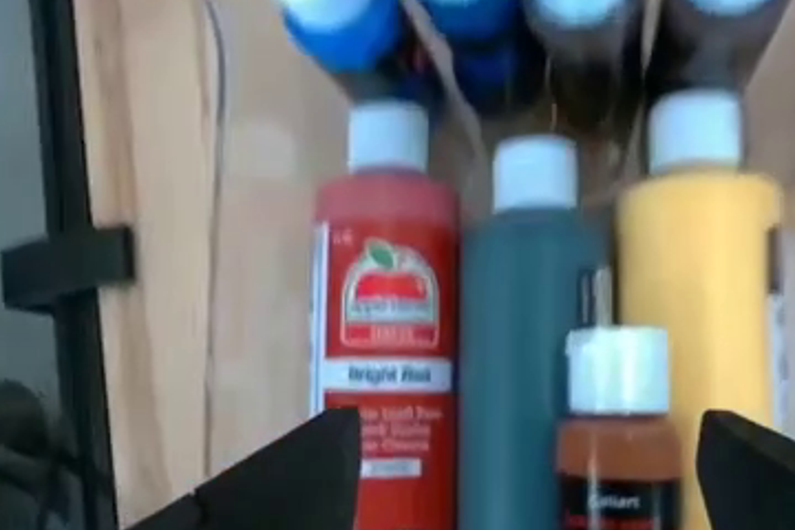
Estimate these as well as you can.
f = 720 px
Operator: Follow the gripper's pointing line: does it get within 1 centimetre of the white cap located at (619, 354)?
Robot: No
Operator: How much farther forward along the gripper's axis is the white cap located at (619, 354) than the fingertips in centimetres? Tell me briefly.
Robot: Still 7.0 centimetres.
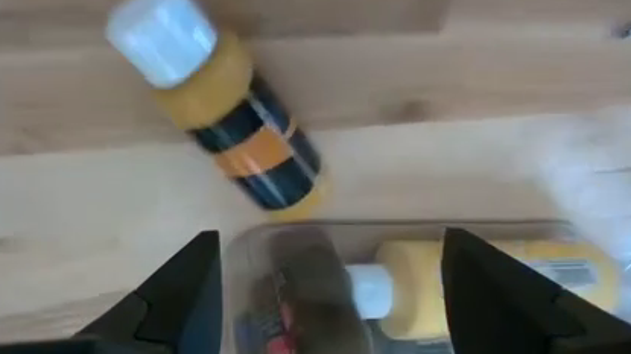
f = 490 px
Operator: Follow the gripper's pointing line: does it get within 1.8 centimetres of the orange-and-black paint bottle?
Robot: No
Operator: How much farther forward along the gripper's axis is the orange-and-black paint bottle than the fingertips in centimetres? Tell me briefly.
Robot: Still 6.9 centimetres.
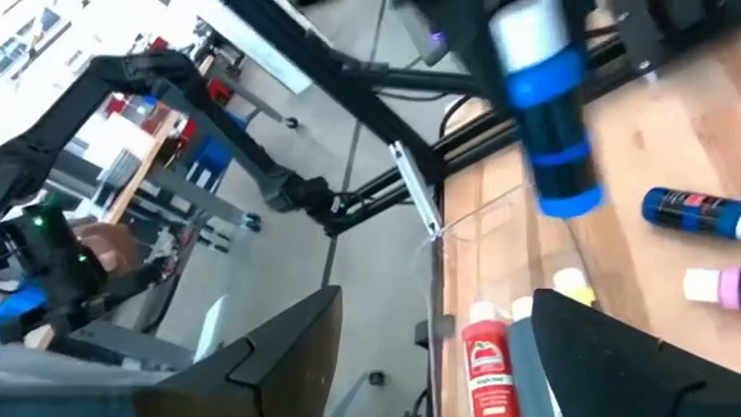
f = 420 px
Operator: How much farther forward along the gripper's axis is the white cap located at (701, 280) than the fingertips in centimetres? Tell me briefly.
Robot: Still 19.9 centimetres.
